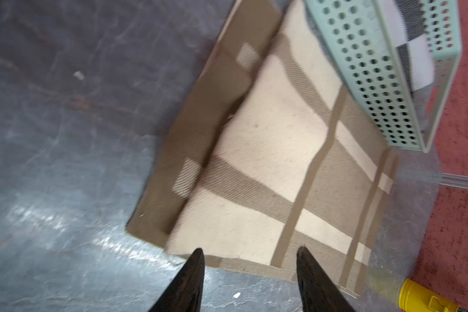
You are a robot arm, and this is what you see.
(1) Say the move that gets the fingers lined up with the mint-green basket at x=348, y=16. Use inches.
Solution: 5 inches to the right, then 5 inches up.
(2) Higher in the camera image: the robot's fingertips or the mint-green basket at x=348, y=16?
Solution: The mint-green basket at x=348, y=16.
